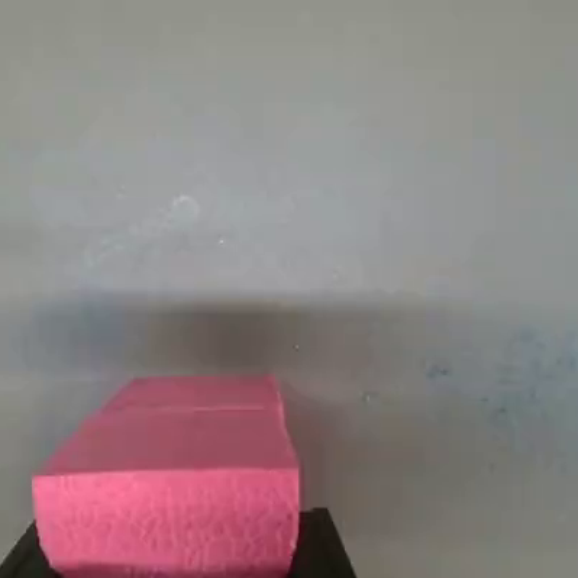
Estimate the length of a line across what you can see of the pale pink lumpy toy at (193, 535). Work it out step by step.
Actual size: about 5.3 cm
Edges: (39, 535), (296, 535)
Size in pixels = 296 - 39 = 257 px
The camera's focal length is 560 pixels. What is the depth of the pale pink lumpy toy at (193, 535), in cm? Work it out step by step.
Depth = focal length * actual size / size in pixels = 560 * 5.3 / 257 = 11.5 cm
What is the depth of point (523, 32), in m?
0.222
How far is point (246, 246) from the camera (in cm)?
23.6
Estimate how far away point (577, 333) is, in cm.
23.9
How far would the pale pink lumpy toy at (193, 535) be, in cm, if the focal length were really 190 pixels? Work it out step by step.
Depth = focal length * actual size / size in pixels = 190 * 5.3 / 257 = 3.9 cm
